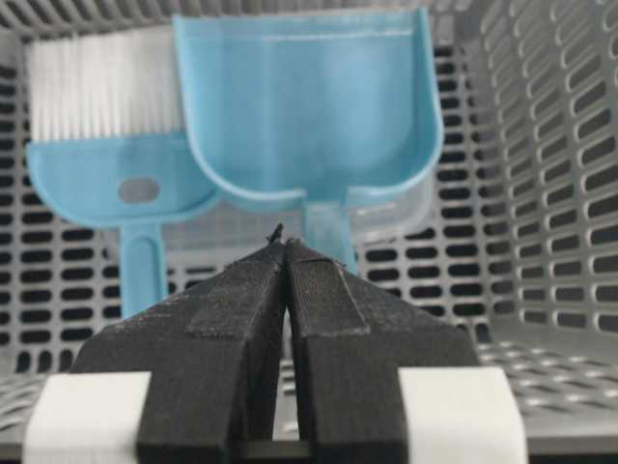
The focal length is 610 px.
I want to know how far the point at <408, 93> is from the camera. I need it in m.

0.395 m

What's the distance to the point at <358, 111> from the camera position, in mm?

390 mm

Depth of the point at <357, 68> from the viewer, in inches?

15.7 in

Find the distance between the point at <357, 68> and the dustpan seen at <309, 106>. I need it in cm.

4.2 cm

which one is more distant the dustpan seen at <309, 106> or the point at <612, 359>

the dustpan seen at <309, 106>

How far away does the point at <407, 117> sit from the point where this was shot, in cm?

39.0 cm

